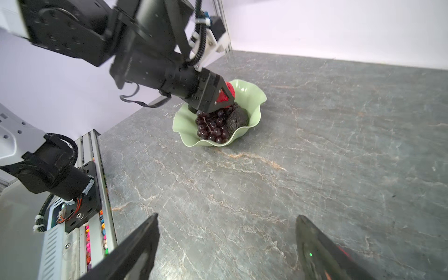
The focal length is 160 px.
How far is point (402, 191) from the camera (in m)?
0.22
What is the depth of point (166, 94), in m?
0.26
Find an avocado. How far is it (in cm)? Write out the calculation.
Pixel: (238, 118)
Opposite edges: (225, 126), (247, 113)
Apparent size = √((247 − 225)² + (126 − 113)²) = 26 px
Actual size ≈ 5.7 cm
Distance = focal length × actual size / apparent size = 160 × 5.7 / 26 = 35.1 cm
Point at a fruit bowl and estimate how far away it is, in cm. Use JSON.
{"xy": [249, 95], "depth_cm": 40.6}
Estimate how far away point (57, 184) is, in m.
0.33
